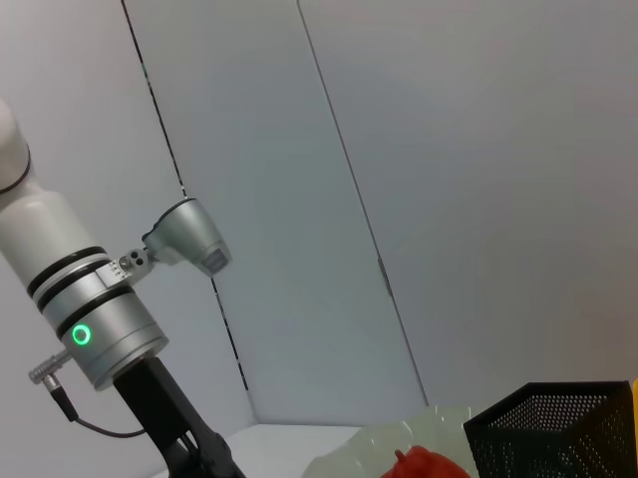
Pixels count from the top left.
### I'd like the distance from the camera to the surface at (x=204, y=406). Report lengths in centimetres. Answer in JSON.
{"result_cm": 97.9}

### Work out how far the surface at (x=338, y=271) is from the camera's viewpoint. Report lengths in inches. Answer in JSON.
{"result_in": 31.0}

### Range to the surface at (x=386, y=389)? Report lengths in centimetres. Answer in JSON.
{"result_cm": 76.4}

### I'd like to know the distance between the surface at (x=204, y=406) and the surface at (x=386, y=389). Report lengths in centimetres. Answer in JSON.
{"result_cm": 35.5}

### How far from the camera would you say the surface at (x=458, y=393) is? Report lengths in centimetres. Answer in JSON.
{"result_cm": 67.9}

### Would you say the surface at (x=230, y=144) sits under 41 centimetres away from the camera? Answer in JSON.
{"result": false}

